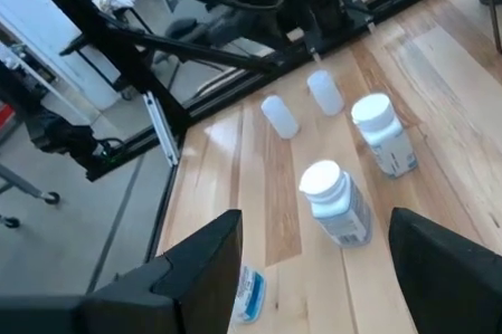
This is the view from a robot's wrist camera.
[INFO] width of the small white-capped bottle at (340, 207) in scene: 0.049 meters
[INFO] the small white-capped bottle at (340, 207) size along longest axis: 0.093 meters
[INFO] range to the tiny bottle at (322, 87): 0.502 meters
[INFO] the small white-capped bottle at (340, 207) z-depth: 0.327 meters
